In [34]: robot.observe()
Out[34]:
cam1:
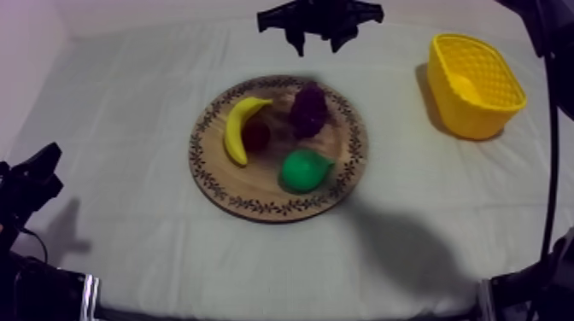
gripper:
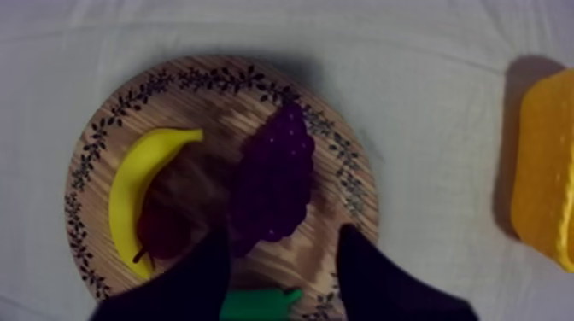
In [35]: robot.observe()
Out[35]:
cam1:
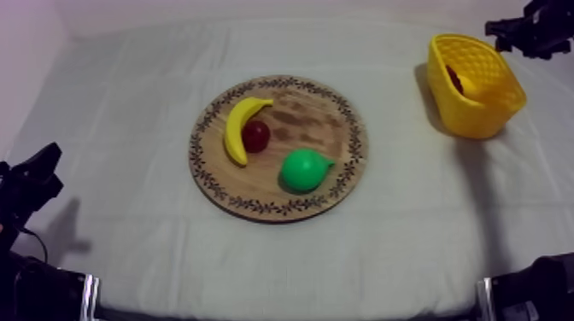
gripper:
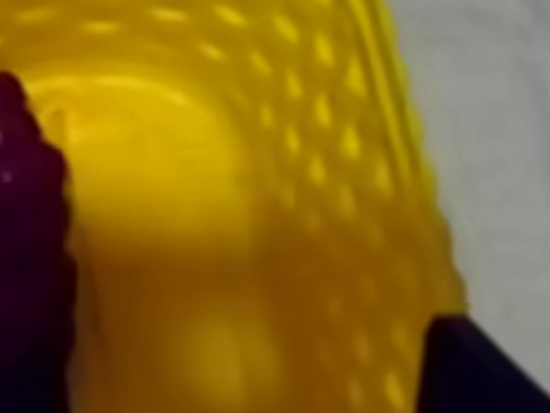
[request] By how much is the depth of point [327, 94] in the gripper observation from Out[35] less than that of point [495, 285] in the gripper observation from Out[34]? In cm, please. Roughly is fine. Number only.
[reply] 5
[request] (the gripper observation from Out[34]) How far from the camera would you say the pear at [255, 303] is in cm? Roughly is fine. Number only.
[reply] 27
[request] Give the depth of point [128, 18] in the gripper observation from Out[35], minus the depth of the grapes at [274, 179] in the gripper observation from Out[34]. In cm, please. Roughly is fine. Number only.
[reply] 6
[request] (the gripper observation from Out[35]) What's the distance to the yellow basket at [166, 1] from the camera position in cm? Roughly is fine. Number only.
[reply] 30
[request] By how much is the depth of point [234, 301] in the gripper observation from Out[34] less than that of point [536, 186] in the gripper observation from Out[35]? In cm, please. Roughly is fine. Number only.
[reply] 8
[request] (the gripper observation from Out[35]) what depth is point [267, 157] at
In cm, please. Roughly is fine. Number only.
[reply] 32
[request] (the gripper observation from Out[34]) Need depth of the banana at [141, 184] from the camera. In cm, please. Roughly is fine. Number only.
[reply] 26
